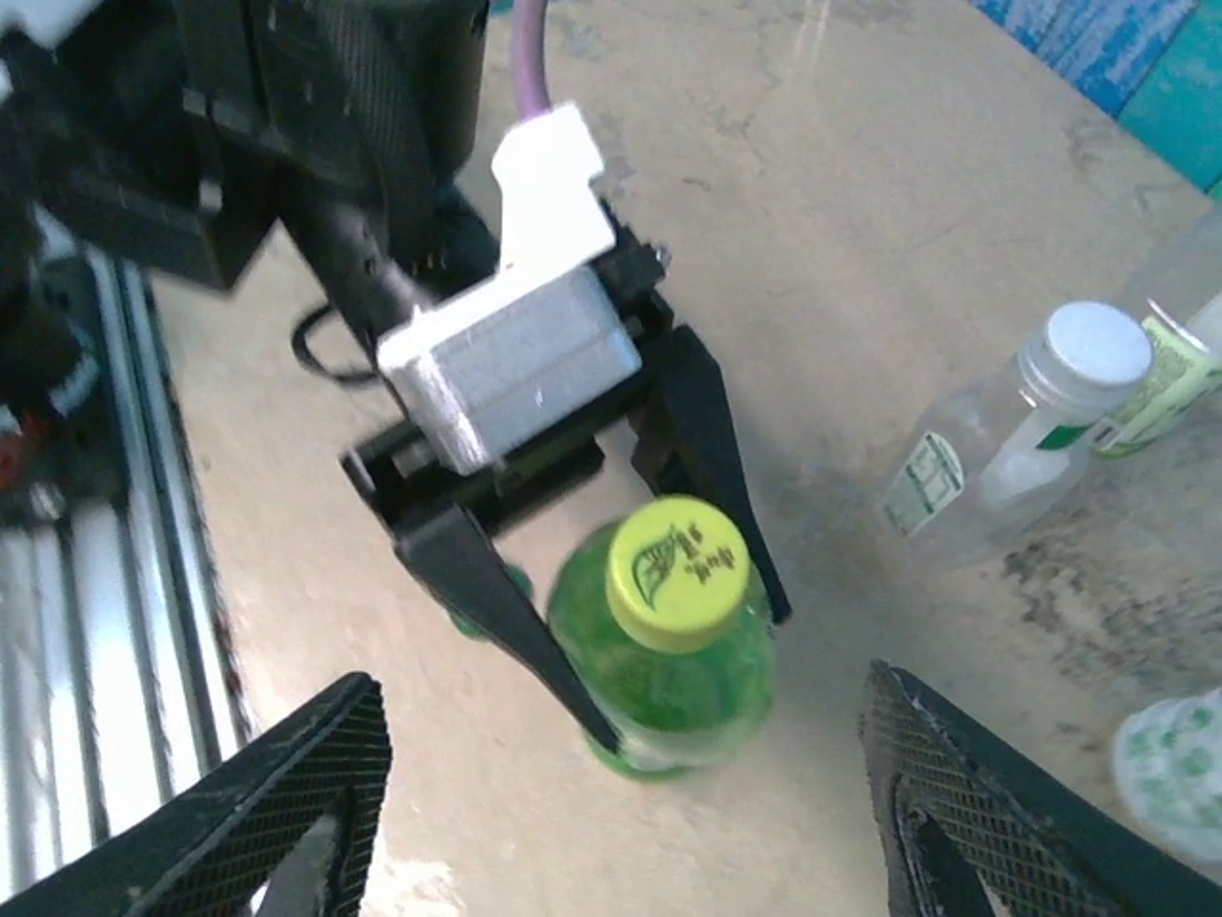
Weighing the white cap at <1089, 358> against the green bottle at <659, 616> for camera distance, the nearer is the green bottle.
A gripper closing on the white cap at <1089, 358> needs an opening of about 0.042 meters.
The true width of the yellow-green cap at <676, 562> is 0.029 meters.
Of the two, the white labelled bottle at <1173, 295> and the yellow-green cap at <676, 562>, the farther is the white labelled bottle.
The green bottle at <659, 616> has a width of 0.052 meters.
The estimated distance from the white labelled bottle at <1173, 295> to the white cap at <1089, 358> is 0.102 meters.
